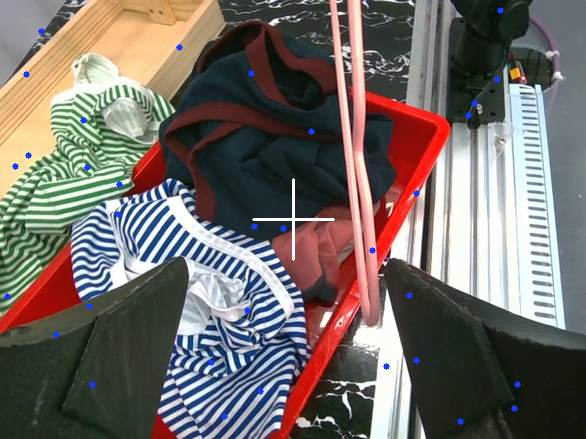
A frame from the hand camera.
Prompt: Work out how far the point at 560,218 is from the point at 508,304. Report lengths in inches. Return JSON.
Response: {"estimate_in": 4.8}

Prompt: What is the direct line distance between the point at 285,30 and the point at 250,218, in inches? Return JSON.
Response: {"estimate_in": 16.4}

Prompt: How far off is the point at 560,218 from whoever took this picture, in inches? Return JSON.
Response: {"estimate_in": 15.4}

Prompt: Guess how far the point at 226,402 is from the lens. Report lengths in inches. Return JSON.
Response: {"estimate_in": 12.1}

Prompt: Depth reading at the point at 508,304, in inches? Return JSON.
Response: {"estimate_in": 14.2}

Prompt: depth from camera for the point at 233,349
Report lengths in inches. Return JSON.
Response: {"estimate_in": 12.4}

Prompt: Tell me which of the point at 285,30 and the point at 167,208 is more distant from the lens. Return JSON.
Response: {"estimate": "point at 285,30"}

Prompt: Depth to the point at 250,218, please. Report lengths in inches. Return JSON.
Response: {"estimate_in": 12.9}

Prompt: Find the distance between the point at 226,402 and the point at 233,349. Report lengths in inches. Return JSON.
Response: {"estimate_in": 1.8}

